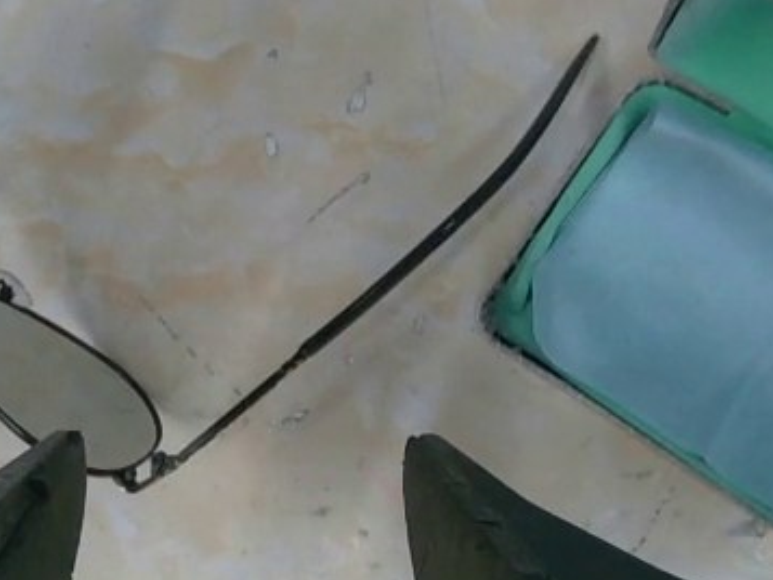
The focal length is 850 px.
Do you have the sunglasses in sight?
yes

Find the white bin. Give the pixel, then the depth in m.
I can't see the white bin here.

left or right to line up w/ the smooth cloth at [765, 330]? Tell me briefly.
Going by the photo, right.

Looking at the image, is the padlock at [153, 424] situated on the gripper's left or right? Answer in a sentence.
This photo doesn't show any padlock.

